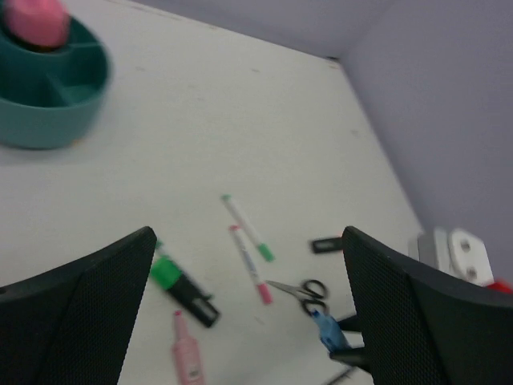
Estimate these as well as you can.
Judging from the image, the blue marker at pixel (332, 336) is about 0.041 m long.
From where the picture was taken, the blue marker at pixel (332, 336) is about 0.303 m away.
